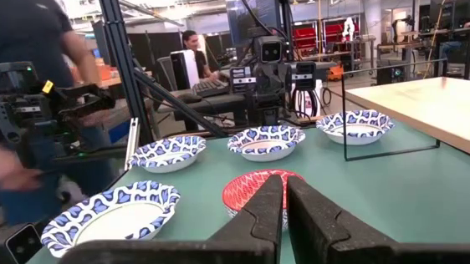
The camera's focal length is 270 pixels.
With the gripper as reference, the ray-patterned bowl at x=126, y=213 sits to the left.
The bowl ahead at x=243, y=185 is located three hundred seventy-one millimetres from the end effector's fingertips.
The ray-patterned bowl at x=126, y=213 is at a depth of four hundred sixty-three millimetres.
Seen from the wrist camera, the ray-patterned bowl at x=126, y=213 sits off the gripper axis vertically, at two hundred twenty-five millimetres down.
